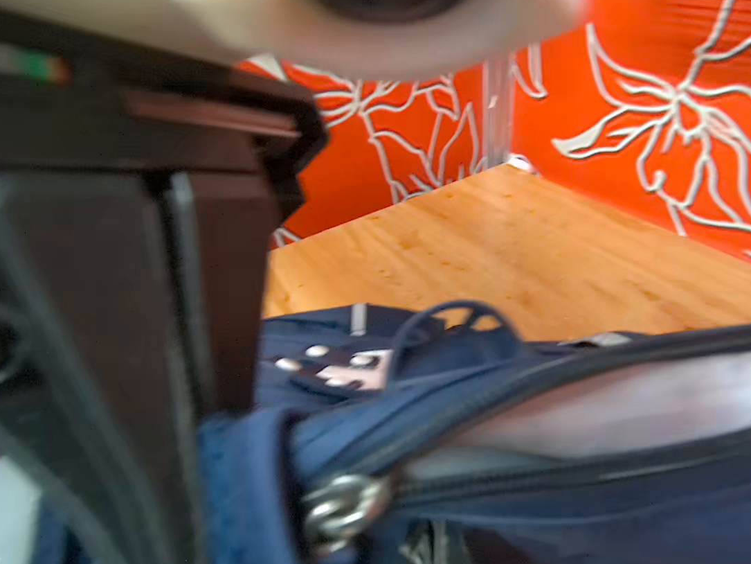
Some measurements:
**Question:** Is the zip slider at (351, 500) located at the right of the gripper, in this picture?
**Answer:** No

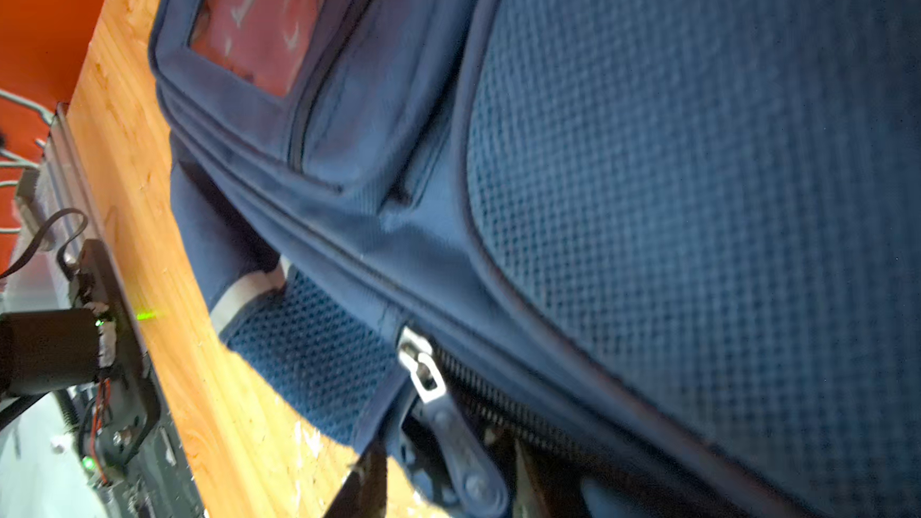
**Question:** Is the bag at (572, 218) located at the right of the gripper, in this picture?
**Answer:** Yes

